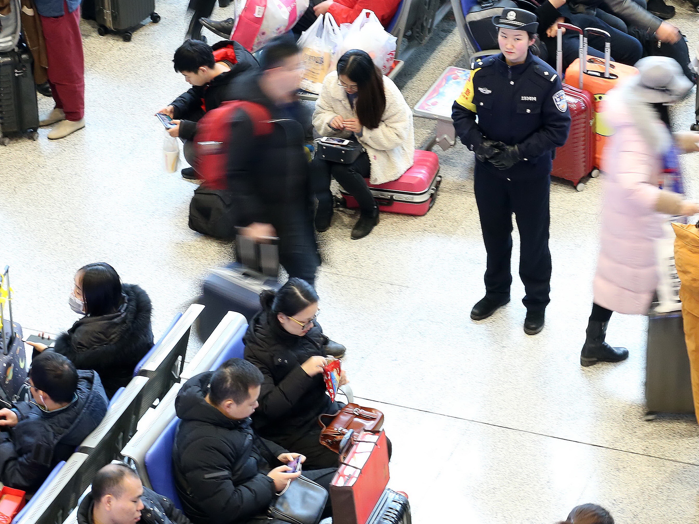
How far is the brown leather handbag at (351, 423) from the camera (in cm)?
1194.5
